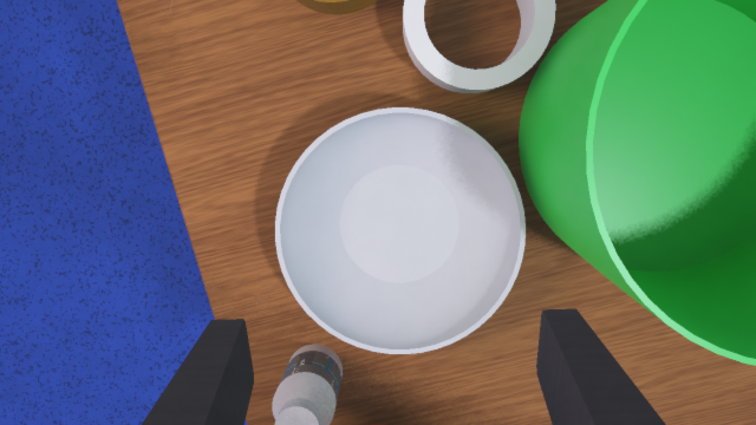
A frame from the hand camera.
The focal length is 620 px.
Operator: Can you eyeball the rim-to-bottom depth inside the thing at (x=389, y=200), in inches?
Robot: about 1.7 inches
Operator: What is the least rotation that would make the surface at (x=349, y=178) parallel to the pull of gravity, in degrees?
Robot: about 57 degrees
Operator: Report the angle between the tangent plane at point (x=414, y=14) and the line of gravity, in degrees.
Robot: about 90 degrees
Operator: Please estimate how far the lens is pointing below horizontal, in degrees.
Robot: about 82 degrees
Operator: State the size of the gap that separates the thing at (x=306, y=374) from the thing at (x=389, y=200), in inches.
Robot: about 1.1 inches
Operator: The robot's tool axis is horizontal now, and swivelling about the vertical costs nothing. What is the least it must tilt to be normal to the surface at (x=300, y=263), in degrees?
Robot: about 36 degrees
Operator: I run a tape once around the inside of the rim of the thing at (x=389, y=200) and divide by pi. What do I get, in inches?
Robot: about 6.8 inches
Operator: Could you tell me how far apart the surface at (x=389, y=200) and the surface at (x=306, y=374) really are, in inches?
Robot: about 5.7 inches
